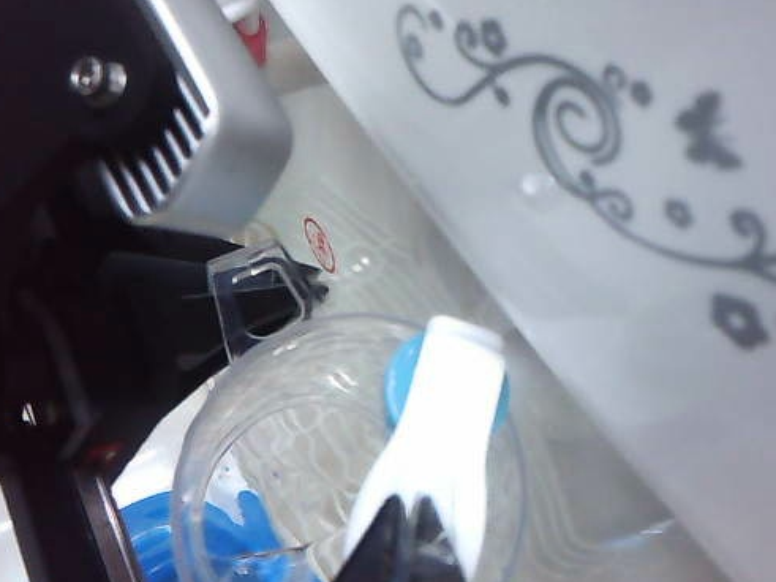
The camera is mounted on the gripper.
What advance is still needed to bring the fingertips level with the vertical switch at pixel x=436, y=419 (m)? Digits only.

0.02

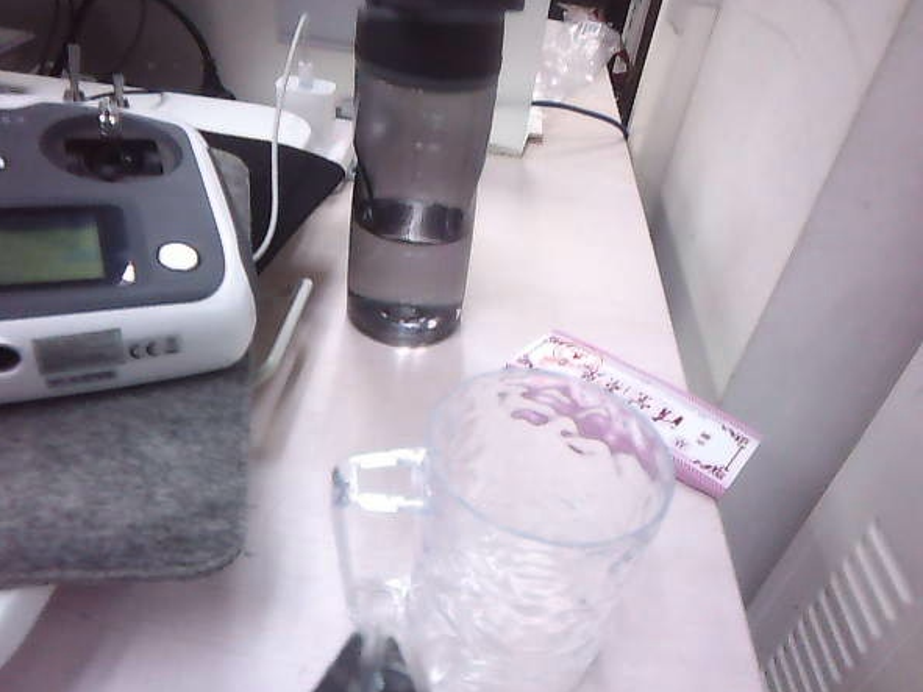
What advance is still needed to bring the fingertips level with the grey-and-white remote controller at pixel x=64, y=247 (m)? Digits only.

0.17

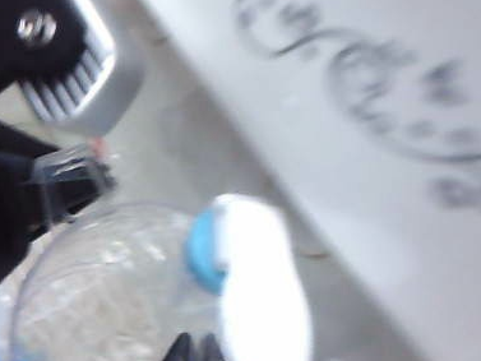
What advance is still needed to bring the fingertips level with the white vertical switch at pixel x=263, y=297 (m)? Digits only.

0.03

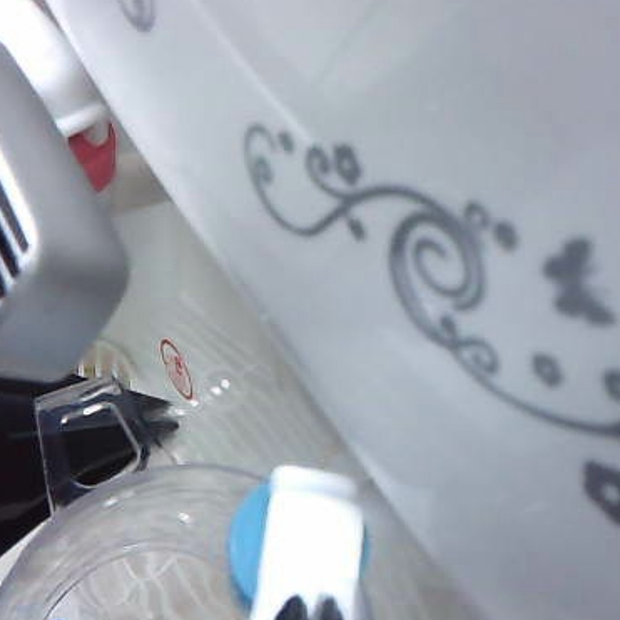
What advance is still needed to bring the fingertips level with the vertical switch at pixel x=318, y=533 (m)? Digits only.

0.02

